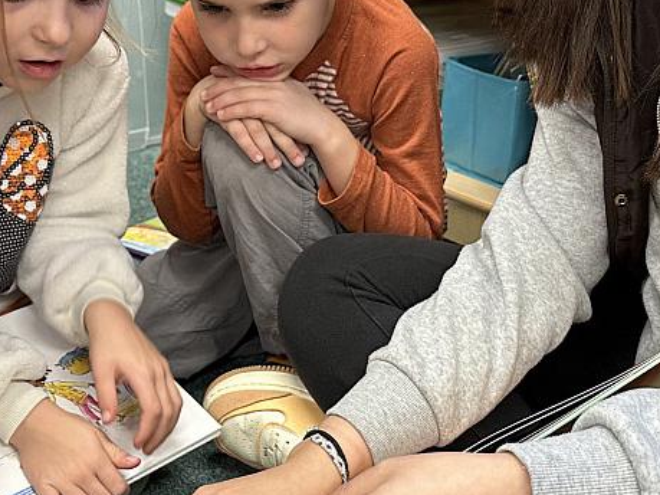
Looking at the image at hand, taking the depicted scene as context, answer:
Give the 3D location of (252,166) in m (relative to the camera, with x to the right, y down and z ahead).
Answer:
(-0.08, -0.08, 1.12)

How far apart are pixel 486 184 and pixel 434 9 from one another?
1.09ft

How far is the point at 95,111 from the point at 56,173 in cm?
7

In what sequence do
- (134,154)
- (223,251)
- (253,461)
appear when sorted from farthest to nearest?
(134,154), (223,251), (253,461)

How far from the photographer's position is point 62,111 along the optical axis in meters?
1.08

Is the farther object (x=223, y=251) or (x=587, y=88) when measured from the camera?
(x=223, y=251)

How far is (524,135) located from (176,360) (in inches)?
21.8

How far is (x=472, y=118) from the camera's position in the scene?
1.55m

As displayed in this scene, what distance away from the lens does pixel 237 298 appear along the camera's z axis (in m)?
1.29

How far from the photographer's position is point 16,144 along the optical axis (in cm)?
105

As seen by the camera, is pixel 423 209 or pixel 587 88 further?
pixel 423 209

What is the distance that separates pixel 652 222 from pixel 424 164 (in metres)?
0.38

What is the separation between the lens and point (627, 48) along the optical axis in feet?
2.69

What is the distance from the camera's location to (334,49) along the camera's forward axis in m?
1.18

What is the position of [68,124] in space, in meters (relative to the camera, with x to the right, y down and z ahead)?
(-0.25, -0.12, 1.08)

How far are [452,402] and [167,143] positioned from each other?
1.83 feet

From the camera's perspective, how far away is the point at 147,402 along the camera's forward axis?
977 millimetres

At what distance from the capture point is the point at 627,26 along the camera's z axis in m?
0.82

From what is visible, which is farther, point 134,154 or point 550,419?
point 134,154

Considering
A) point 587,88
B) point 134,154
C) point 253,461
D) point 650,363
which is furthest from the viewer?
point 134,154

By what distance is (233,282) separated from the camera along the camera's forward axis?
50.9 inches

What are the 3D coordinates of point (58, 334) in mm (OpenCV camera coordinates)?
(-263, 84, 1101)

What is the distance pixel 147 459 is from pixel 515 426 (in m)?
0.38
